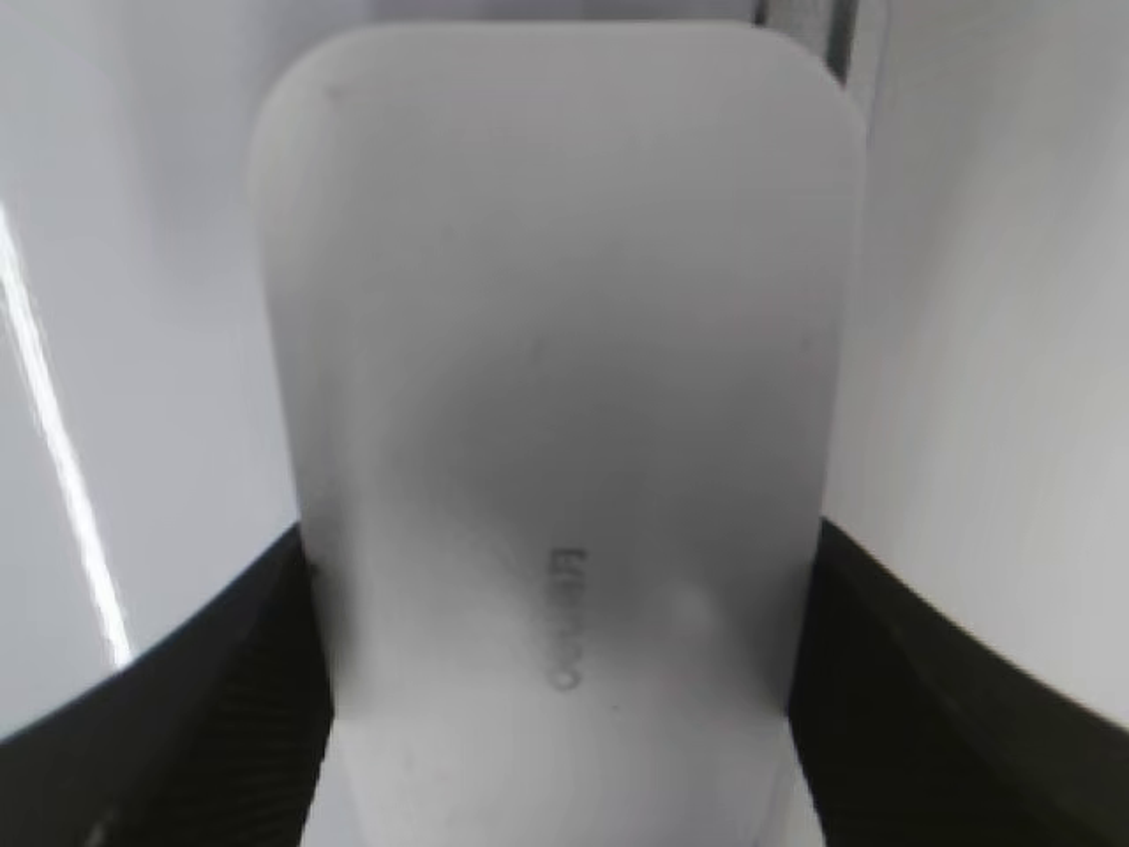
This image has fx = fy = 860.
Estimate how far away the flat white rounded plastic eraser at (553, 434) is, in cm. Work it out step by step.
Actual size ≈ 6.1 cm
Endpoints: (290, 434), (828, 434)
Size in the image = 828 - 290 = 538 px
Distance from the camera = focal length · actual size / size in the image = 860 · 6.1 / 538 = 9.8 cm
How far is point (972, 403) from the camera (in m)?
0.16
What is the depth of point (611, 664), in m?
0.11
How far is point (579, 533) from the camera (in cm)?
10.0
